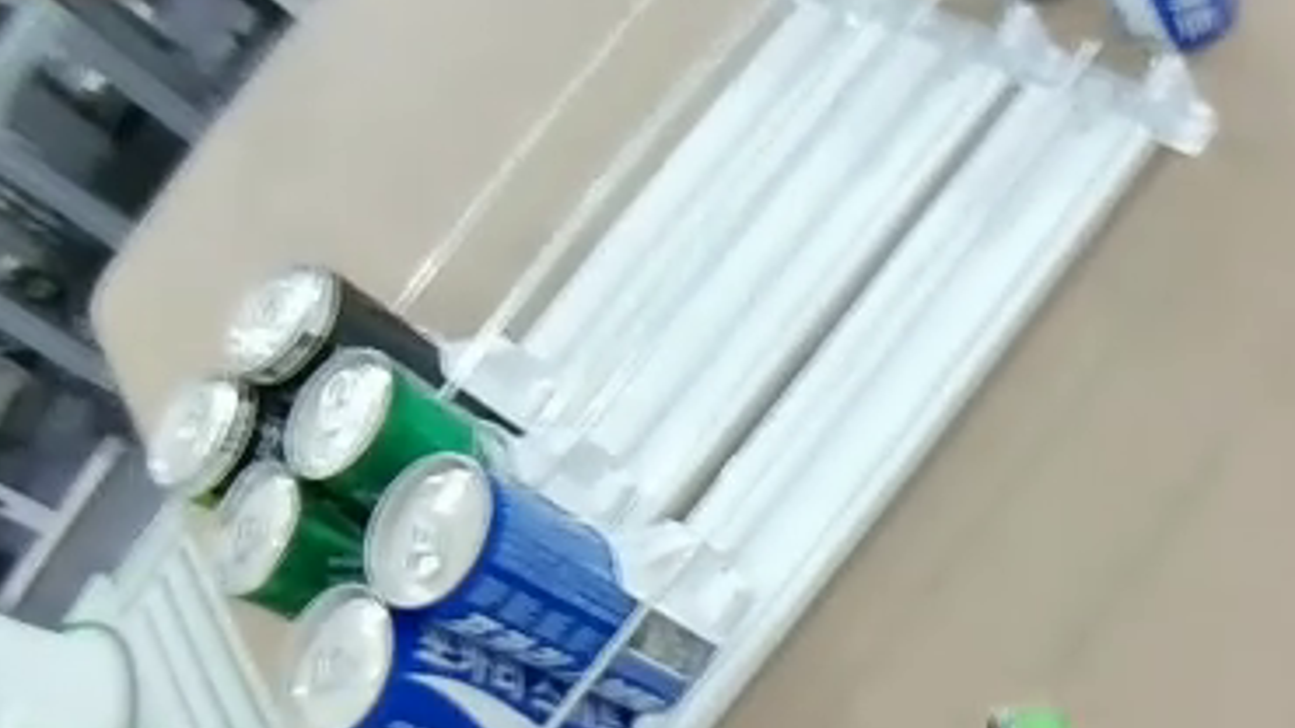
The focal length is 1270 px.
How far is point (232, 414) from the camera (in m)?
0.47
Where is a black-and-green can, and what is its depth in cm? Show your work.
Position in the image: (365, 418)
Opposite edges: (343, 506), (422, 386)
Size in the image = sqrt((422 - 343)^2 + (506 - 386)^2) = 144 px
Actual size ≈ 5.1 cm
Depth = focal length * actual size / size in the image = 1270 * 5.1 / 144 = 45.0 cm
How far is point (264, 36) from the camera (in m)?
3.14
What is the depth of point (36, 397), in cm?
299.2
